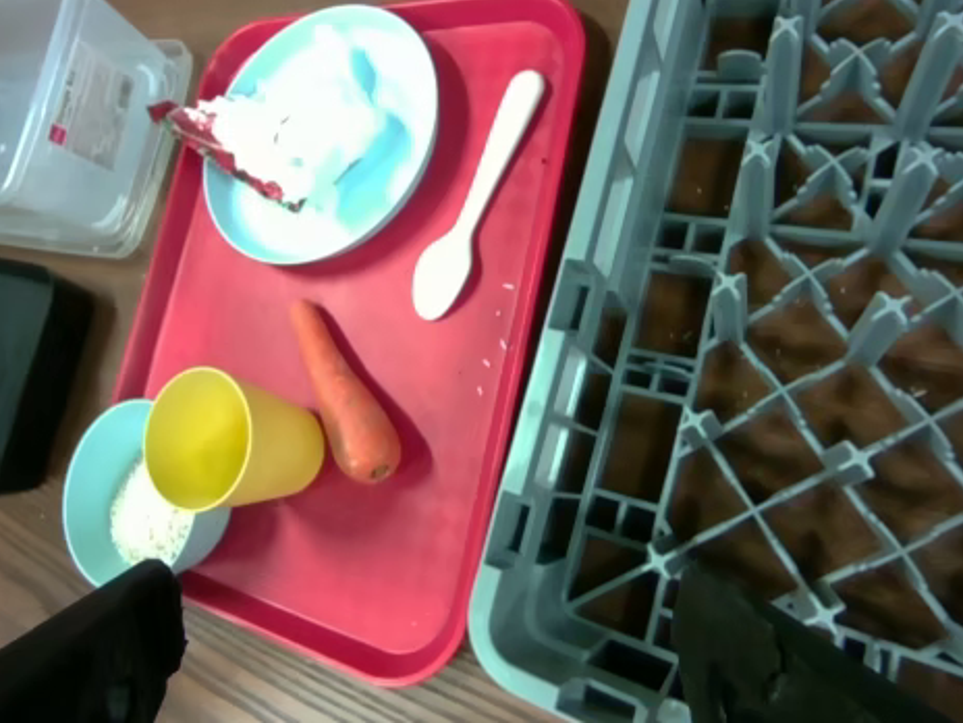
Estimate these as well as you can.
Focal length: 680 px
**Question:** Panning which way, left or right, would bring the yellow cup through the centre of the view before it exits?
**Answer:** left

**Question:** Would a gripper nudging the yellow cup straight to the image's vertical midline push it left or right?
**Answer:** right

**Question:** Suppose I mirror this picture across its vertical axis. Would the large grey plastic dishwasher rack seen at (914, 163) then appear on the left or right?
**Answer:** left

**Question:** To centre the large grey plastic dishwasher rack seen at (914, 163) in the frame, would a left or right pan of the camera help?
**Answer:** right

